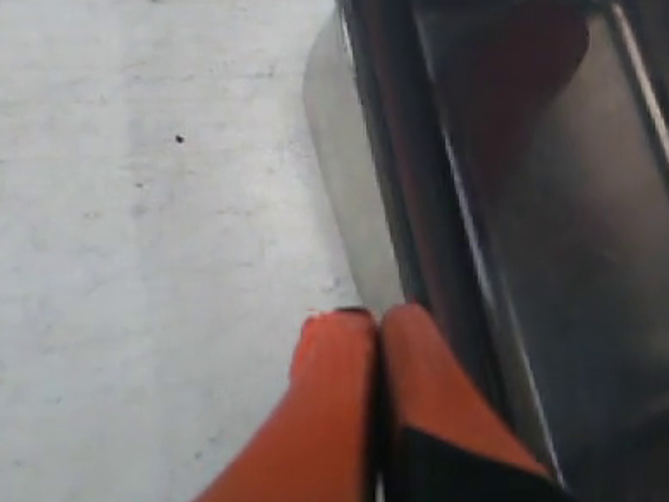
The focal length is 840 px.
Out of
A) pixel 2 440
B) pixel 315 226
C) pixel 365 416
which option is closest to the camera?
pixel 365 416

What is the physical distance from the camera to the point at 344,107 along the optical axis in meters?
0.20

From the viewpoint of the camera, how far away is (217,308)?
0.629 feet

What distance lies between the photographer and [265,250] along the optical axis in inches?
7.77

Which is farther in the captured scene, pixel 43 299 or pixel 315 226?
pixel 315 226

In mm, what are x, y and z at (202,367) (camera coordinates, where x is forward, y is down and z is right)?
(189, 25, -28)

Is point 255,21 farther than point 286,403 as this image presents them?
Yes

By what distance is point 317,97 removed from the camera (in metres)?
0.20

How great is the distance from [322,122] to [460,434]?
0.421 ft

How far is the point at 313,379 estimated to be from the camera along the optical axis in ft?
0.32

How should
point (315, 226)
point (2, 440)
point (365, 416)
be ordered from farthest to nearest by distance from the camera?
point (315, 226) → point (2, 440) → point (365, 416)

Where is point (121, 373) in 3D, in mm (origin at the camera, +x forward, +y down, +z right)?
(183, 25, -44)

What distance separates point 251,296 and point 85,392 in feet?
0.13

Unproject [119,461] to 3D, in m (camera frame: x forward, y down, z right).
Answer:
(0.181, 0.042, -0.043)

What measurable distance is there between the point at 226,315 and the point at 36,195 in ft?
0.16

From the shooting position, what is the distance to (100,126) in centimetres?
18.9

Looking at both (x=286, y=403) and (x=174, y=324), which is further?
(x=174, y=324)

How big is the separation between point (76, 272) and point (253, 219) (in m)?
0.04

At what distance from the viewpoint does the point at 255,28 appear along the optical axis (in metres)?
0.20

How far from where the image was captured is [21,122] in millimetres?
183

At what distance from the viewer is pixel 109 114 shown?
0.19 m

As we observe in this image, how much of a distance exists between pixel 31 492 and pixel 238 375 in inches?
1.78
